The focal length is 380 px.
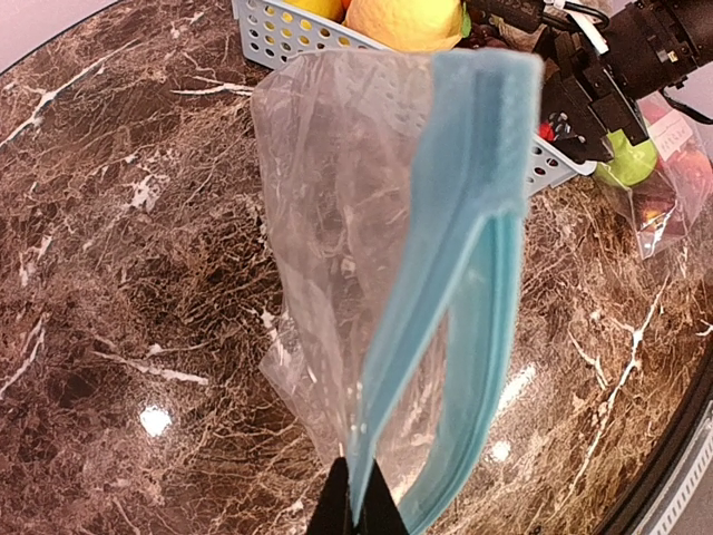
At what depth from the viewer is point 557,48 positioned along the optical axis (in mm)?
197

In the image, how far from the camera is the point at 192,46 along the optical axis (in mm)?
285

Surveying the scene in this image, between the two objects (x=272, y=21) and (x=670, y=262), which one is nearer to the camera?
(x=272, y=21)

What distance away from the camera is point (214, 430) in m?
0.221

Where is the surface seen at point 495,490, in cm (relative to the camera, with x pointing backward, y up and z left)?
(-24.0, -16.7, -11.2)

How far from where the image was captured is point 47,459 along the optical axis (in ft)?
0.626

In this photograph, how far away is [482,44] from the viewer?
26.2cm

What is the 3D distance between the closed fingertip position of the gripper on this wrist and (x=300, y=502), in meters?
0.164

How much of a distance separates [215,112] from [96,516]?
31.8cm

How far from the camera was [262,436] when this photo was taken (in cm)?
22.6

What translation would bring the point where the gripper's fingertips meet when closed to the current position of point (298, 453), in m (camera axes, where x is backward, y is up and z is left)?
(-0.135, -0.065, 0.034)

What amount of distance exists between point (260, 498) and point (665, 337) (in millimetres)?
411

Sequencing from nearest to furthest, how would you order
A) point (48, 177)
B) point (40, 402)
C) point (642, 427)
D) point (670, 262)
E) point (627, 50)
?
point (627, 50) → point (40, 402) → point (48, 177) → point (642, 427) → point (670, 262)

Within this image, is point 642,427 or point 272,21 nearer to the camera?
point 272,21

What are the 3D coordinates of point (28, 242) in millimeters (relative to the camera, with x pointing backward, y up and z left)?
(-223, 20, 246)

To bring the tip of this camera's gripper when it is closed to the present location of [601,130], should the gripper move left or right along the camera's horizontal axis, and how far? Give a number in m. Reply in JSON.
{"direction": "right", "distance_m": 0.155}

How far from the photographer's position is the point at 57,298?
0.220 metres

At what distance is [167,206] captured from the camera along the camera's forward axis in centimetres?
25.0

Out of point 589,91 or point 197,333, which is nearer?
point 589,91

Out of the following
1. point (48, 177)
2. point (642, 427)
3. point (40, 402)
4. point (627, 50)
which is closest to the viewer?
point (627, 50)

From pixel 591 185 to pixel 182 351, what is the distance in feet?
1.278

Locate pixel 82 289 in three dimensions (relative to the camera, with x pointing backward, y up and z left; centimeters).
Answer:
(-22.5, -1.4, 18.6)

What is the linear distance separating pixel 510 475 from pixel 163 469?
0.250 m

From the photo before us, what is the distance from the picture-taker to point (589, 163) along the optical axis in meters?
0.219

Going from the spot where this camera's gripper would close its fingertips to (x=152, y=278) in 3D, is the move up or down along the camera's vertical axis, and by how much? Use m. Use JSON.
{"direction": "up", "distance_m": 0.048}

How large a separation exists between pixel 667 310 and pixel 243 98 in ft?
1.537

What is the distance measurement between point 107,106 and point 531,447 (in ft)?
1.454
